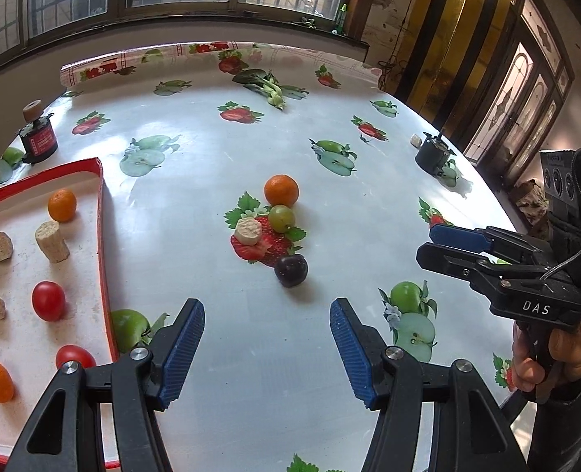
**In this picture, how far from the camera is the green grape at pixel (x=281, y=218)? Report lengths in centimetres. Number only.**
24

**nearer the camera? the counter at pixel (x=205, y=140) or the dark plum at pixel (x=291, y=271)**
dark plum

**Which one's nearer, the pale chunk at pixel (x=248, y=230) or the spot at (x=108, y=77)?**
pale chunk at pixel (x=248, y=230)

